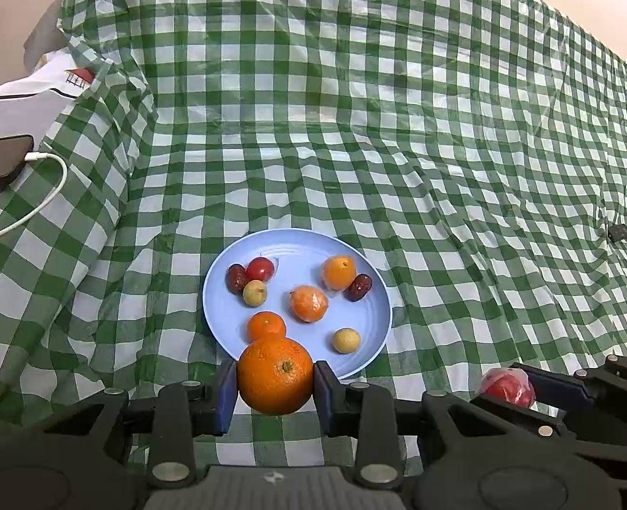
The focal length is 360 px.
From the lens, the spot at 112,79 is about 38.1 centimeters away.
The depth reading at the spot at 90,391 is 23.2 centimeters.
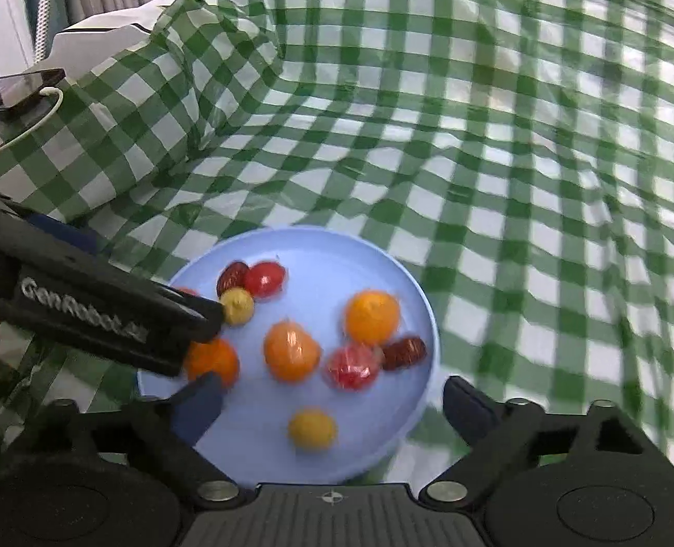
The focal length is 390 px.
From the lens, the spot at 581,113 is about 39.9 centimeters away.
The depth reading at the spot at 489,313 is 28.0 centimeters.
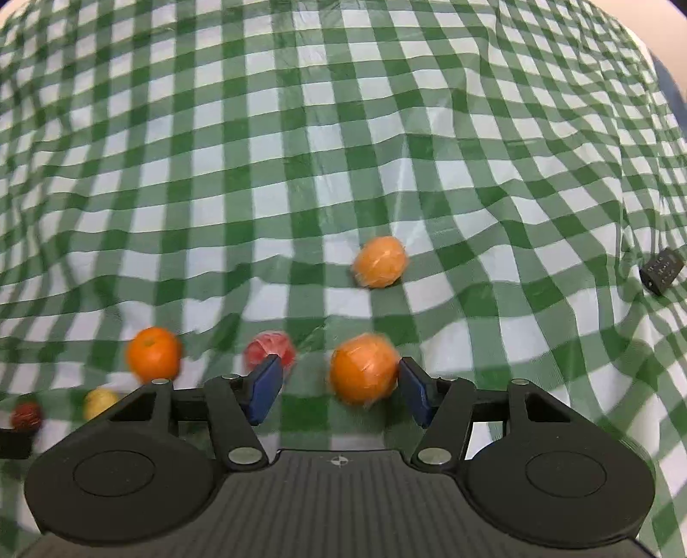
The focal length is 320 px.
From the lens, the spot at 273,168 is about 28.8 centimeters away.
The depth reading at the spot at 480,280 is 20.9 centimeters.
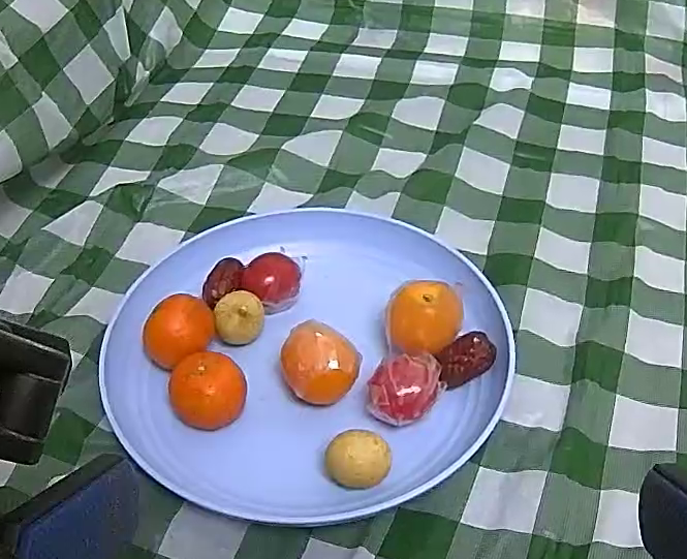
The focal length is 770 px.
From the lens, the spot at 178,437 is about 35.4 centimeters away.
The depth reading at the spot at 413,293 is 37.7 centimeters.
